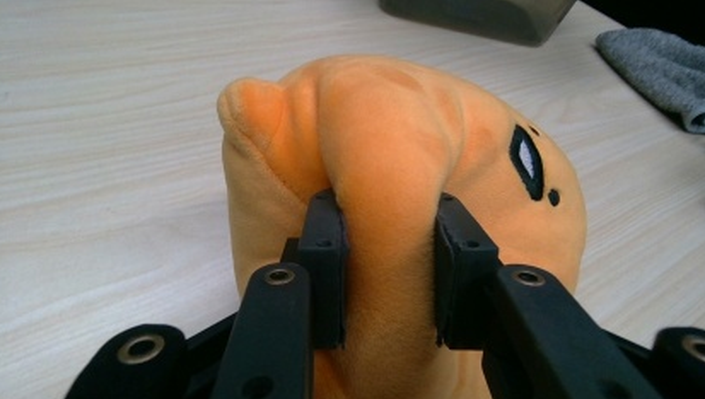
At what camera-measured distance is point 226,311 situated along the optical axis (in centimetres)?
17.4

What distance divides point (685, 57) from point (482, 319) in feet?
1.67

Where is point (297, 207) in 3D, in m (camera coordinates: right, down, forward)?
(-0.016, 0.002, 0.110)

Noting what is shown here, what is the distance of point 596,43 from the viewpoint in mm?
447

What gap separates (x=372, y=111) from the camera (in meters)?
0.10

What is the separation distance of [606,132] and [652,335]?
0.643ft

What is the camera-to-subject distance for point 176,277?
179 millimetres

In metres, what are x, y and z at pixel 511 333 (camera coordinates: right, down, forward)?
(0.027, 0.022, 0.062)

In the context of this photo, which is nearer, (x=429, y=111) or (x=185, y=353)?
(x=185, y=353)

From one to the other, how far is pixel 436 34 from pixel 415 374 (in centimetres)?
38.5

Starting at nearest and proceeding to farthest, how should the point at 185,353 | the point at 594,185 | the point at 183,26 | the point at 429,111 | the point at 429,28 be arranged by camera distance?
the point at 185,353 → the point at 429,111 → the point at 594,185 → the point at 183,26 → the point at 429,28

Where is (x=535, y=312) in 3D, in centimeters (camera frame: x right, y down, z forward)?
(3.0, 1.8, 6.0)

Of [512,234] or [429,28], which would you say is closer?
[512,234]

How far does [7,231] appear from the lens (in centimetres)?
17.8

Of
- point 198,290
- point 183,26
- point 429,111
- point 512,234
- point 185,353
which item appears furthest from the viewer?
point 183,26

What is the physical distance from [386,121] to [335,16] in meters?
0.33

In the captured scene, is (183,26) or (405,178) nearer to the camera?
(405,178)

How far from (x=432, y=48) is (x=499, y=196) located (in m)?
0.29

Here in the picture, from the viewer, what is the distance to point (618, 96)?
0.38 m

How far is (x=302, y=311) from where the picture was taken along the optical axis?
0.06 meters

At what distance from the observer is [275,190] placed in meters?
0.11

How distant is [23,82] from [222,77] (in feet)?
0.41

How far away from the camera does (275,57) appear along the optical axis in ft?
1.02
